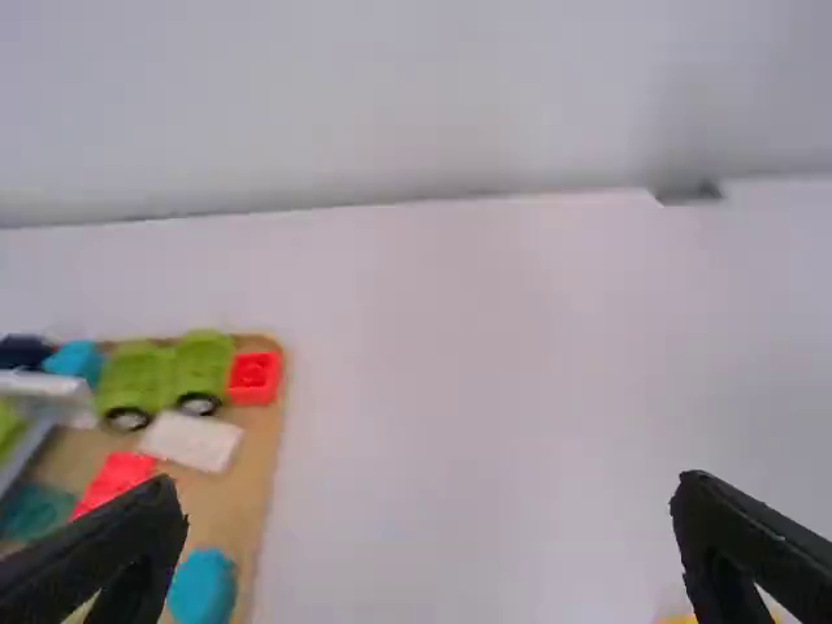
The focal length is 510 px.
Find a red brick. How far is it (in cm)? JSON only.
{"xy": [256, 377], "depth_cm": 36.0}
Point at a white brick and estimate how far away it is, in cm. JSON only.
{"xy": [190, 443], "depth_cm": 33.9}
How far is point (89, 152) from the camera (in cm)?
49.3
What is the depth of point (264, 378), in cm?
36.4
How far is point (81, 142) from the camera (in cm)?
48.4
